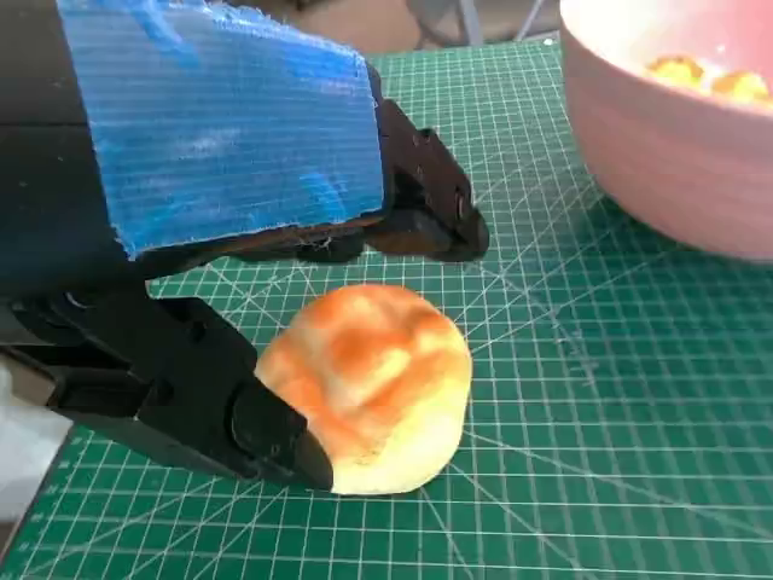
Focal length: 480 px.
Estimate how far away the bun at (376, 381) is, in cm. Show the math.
Actual size ≈ 7.2 cm
Endpoints: (320, 296), (437, 473)
Size in pixels = √((437 − 320)² + (473 − 296)²) = 212 px
Distance = focal length × actual size / size in pixels = 480 × 7.2 / 212 = 16.3 cm
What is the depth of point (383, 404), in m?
0.147
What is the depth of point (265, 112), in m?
0.064
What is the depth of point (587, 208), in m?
0.255
